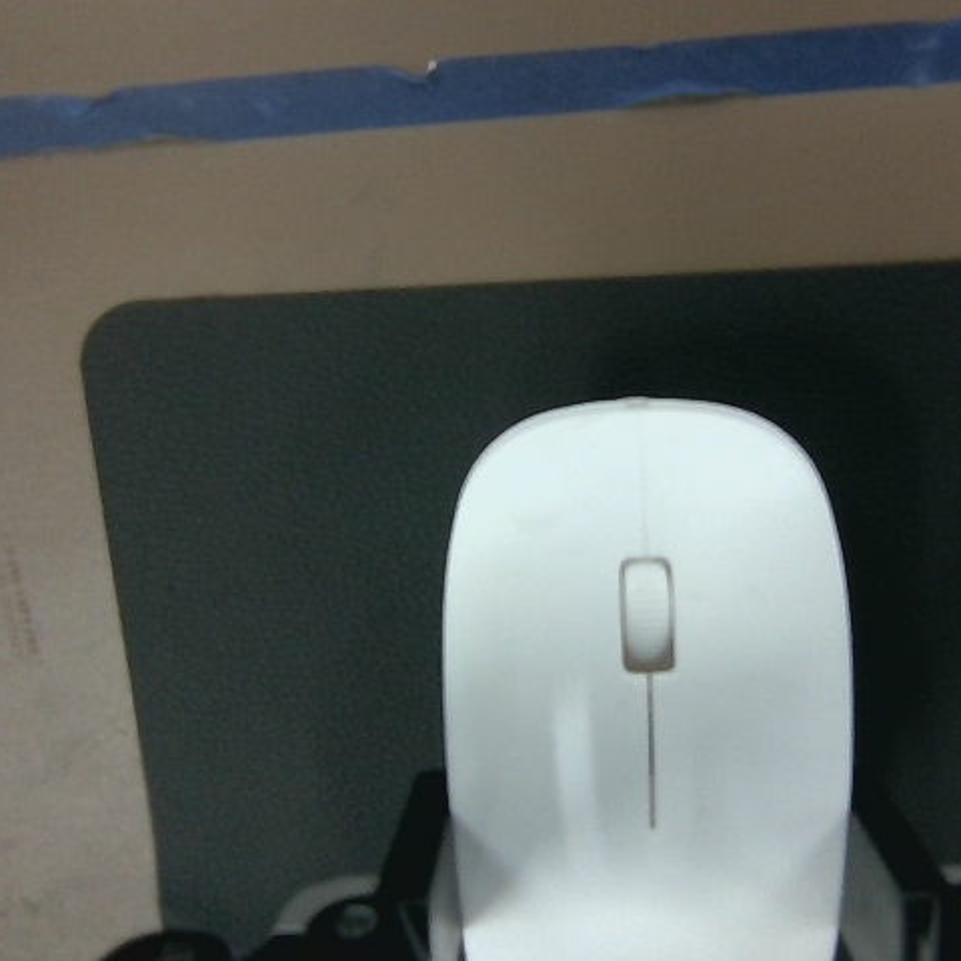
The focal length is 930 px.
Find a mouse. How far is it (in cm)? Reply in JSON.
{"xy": [651, 675], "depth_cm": 13.7}
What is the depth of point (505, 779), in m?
0.140
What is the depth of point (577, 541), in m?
0.135
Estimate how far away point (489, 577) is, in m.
0.136
